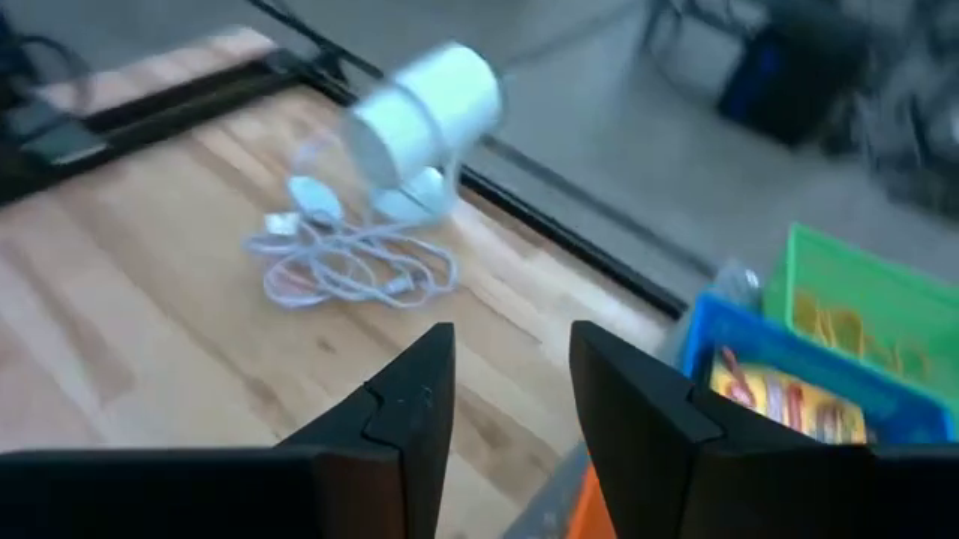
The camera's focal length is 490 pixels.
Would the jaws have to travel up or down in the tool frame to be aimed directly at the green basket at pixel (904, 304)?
down
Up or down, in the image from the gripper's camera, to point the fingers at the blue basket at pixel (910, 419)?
down
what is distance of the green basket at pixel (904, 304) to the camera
about 358 mm
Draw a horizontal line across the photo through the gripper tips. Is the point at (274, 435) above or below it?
below
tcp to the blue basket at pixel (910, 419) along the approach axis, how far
about 148 mm
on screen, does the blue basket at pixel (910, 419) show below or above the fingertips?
below
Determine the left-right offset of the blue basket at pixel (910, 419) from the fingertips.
right by 252 mm
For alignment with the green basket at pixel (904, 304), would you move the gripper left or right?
right
